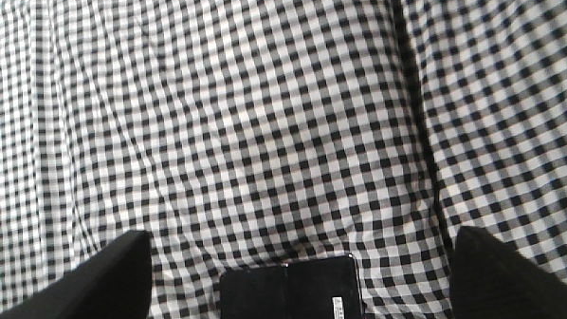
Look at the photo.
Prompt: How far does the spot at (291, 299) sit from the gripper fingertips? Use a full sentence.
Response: The distance from the fingertips to the spot at (291, 299) is 0.430 meters.

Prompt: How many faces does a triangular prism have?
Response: Five faces

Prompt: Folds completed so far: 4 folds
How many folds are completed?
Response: 4 folds

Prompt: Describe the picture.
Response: A wrinkled black and white checked cloth fills the view, with a flat dark rectangular object at the bottom between two blurry dark gripper fingers.

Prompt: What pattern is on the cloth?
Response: It has a black and white gingham check.

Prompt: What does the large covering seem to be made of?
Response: Woven fabric

